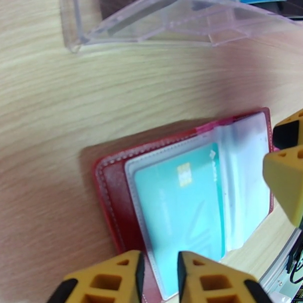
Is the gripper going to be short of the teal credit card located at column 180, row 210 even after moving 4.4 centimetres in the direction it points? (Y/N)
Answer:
N
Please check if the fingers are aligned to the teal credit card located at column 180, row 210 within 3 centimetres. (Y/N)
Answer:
Y
